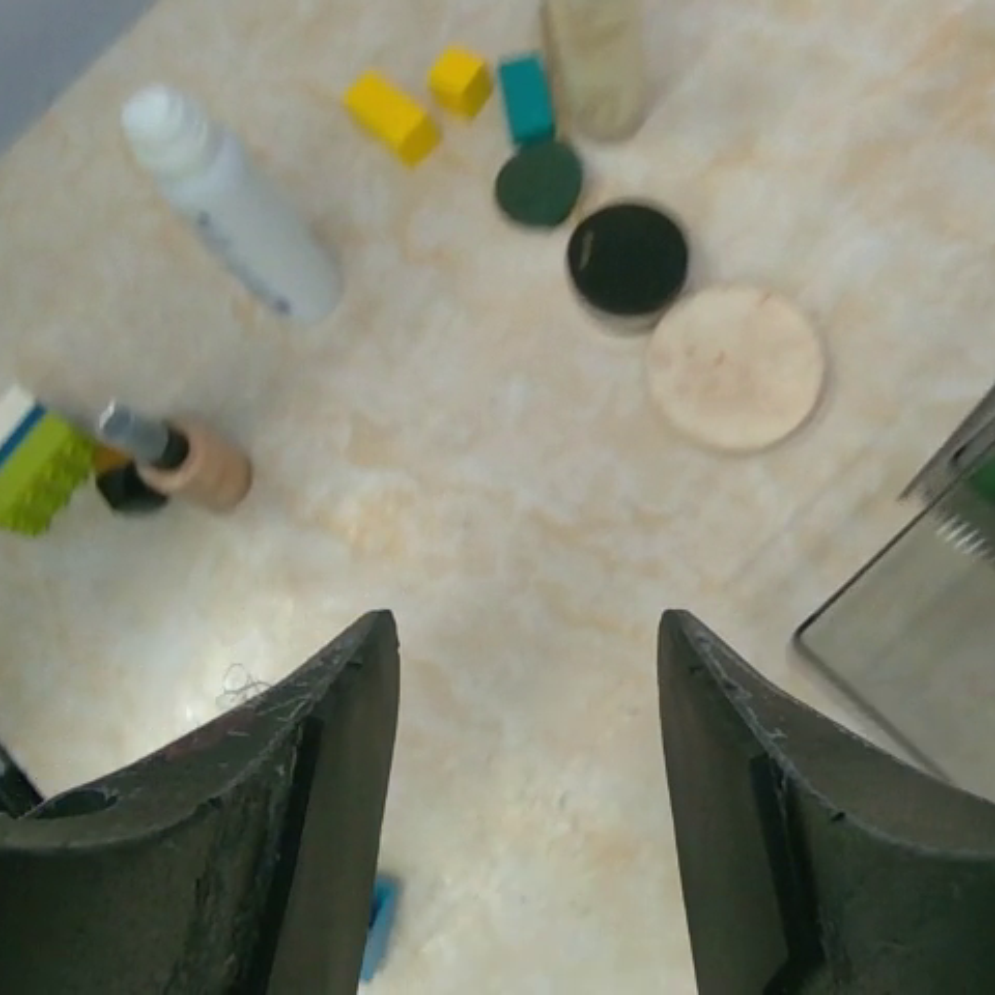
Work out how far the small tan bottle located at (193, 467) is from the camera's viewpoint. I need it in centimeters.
Roughly 42.5 cm.
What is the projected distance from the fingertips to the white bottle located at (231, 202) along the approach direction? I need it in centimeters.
Roughly 26.9 cm ahead of the tips.
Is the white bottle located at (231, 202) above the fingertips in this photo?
Yes.
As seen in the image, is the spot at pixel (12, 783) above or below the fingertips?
The spot at pixel (12, 783) appears below the fingertips in the image.
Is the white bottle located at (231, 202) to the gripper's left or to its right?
Easy: left.
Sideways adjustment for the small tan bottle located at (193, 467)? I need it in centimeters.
Just about 16.6 cm to the left.
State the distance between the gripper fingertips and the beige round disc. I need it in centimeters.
31.9 cm from the fingertips.
